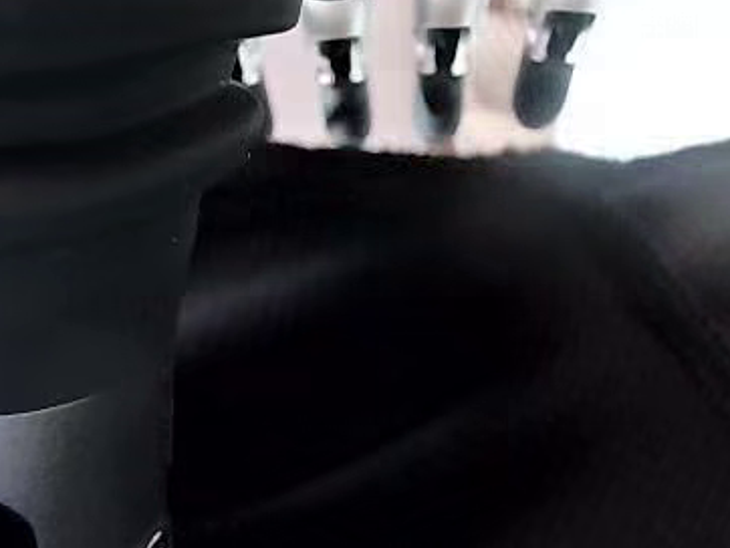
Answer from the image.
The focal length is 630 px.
Could you estimate how far the spot at pixel <89, 339> is from the camera, in cm? A rough figure will do. Say it as you would aloud.
Answer:
six centimetres
Determine whether the spot at pixel <216, 71> is located at a distance greater than 3 centimetres from the camera. (Y/N)
Answer:
Y
Estimate depth: the spot at pixel <27, 444>. I need it in cm. A rough figure will do. Say it as you would aloud.
Answer:
six centimetres
What distance separates the spot at pixel <164, 281> from the spot at pixel <156, 450>, in cm? A rough figure will do. Say it as you would aloud.
Answer:
two centimetres
The spot at pixel <202, 170> is less than 20 centimetres from camera, true? (Y/N)
Answer:
Y
